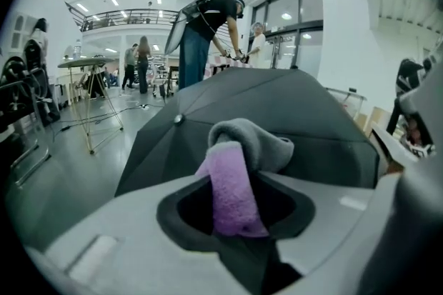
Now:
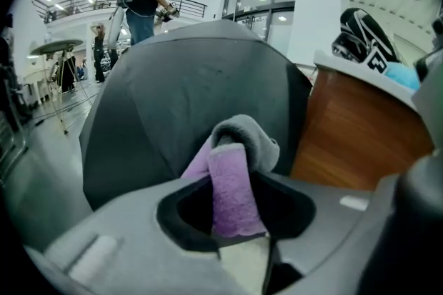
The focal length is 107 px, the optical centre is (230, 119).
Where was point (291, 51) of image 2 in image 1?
[323, 73]
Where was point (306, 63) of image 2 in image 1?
[340, 88]
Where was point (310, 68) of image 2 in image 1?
[343, 94]
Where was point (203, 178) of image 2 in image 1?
on the gripper
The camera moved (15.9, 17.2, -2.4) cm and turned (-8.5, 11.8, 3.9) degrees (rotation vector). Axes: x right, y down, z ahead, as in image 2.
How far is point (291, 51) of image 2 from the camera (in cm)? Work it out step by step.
Match in image 1: (323, 73)
Lens distortion: too large to triangulate
Depth by eye ≈ 232.3 cm
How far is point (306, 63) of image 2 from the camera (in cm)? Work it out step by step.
Match in image 1: (340, 88)
Lens distortion: too large to triangulate
Depth by eye ≈ 215.2 cm
